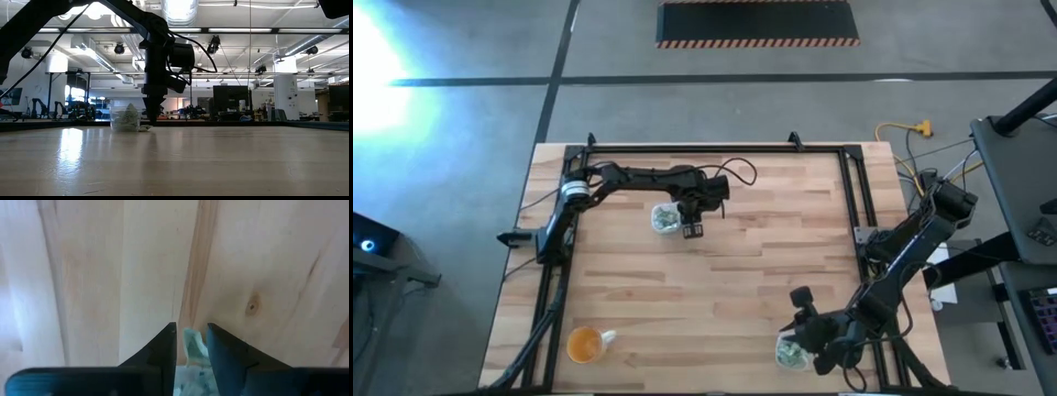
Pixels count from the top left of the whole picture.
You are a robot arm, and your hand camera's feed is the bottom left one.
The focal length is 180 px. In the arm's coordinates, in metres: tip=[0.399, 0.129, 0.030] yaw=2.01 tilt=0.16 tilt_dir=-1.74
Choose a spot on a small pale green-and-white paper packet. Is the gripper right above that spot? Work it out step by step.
Small pale green-and-white paper packet: pixel (194, 346)
Where the gripper would land: (193, 320)
Error right in the picture ~ 0.001 m
Error up in the picture ~ -0.021 m
Picture right, in the arm's axes = (cos(yaw), sin(yaw)) = (cos(2.01), sin(2.01)) = (-0.425, 0.905)
Picture up, in the arm's axes = (-sin(yaw), cos(yaw)) = (-0.905, -0.425)
Move = error right * picture right + error up * picture up = 0.001 * (-0.425, 0.905) + (-0.021) * (-0.905, -0.425) = (0.019, 0.010) m
Goal = tip + move = (0.399, 0.129) + (0.019, 0.010) = (0.418, 0.139) m
Distance to move = sqrt(0.019**2 + 0.010**2) = 0.021 m
Lined up (within 0.02 m)? 0.021 >= 0.02, so no
